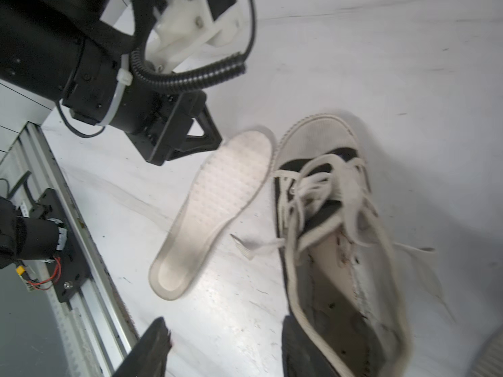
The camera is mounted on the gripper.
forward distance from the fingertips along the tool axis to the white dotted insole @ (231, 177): 21.8 cm
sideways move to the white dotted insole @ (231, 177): right: 0.7 cm
